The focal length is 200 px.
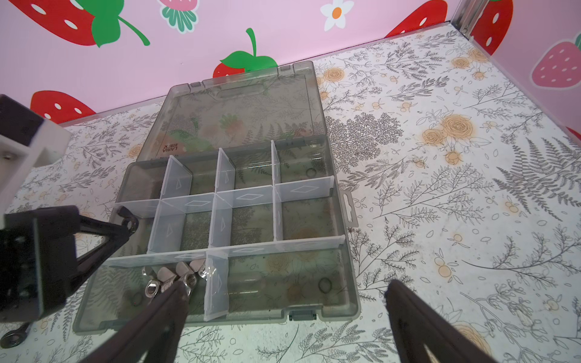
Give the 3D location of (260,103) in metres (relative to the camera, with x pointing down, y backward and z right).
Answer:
(-0.132, -0.391, -0.051)

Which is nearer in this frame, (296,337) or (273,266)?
(296,337)

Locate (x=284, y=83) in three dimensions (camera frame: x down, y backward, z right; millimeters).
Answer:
(-173, -405, -6)

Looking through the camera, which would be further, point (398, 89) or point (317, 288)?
point (398, 89)

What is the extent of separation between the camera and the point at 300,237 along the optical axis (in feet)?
0.877

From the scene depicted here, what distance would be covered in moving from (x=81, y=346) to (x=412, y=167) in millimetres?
481

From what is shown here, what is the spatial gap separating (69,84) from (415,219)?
2.199ft

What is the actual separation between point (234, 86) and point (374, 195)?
33.7cm

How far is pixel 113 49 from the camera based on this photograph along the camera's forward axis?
380 mm

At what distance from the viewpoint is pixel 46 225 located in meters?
0.134

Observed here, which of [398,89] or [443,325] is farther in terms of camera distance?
[398,89]

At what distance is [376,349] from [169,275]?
24.9 centimetres

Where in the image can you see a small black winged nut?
(130, 220)

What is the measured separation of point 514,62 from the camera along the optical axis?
37.5cm

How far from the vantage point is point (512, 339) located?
196mm

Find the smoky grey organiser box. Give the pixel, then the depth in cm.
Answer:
[352, 283], 20.0 cm

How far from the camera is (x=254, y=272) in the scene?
0.841ft

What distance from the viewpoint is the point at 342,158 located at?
0.313 metres

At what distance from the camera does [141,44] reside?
15.08 inches
